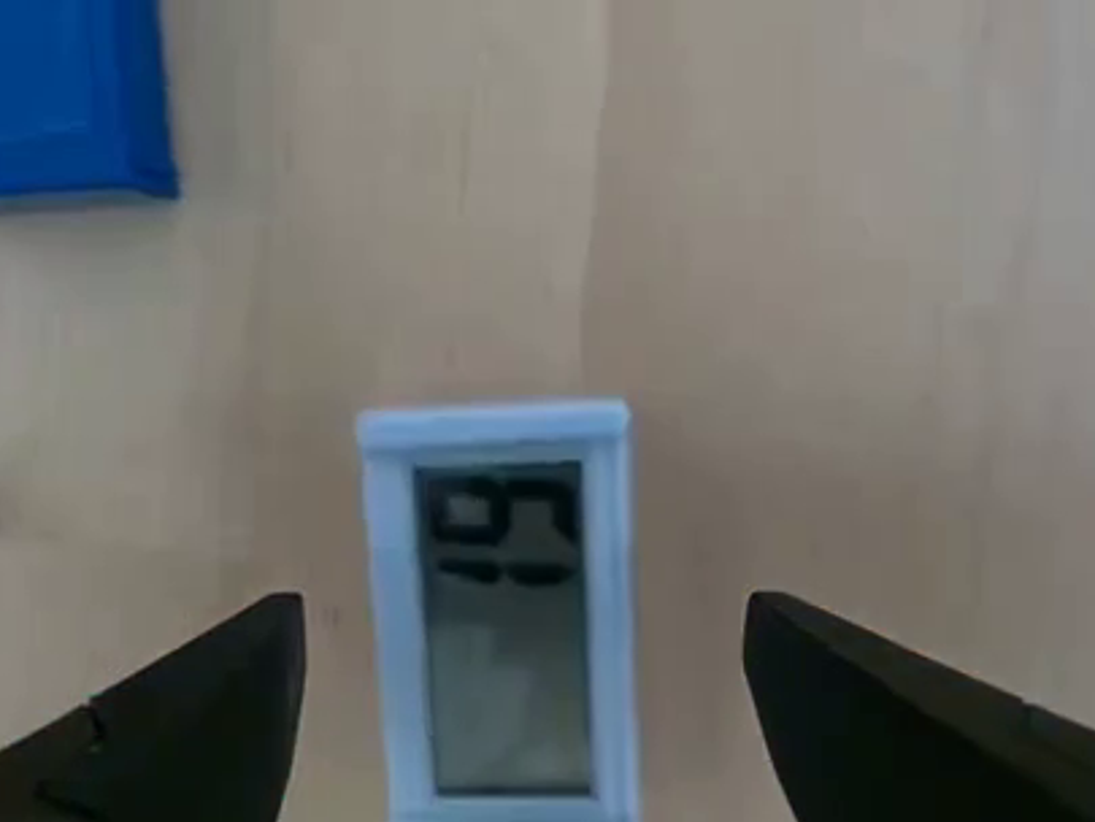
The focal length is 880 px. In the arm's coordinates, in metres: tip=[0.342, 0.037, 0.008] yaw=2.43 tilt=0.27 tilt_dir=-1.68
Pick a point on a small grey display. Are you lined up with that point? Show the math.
Small grey display: at (498, 628)
Where the gripper would land: (546, 603)
Gap right in the image ≈ -0.007 m
Gap up in the image ≈ -0.004 m
Image right, in the arm's axes = (cos(yaw), sin(yaw)) = (cos(2.43), sin(2.43)) = (-0.757, 0.653)
Image up, in the arm's axes = (-sin(yaw), cos(yaw)) = (-0.653, -0.757)
Move = gap right * image right + gap up * image up = -0.007 * (-0.757, 0.653) + (-0.004) * (-0.653, -0.757) = (0.008, -0.002) m
Goal = tip + move = (0.342, 0.037) + (0.008, -0.002) = (0.350, 0.035) m
Distance to move = sqrt(0.008^2 + (-0.002)^2) = 0.008 m
Lined up (within 0.02 m)? 0.008 < 0.02, so yes
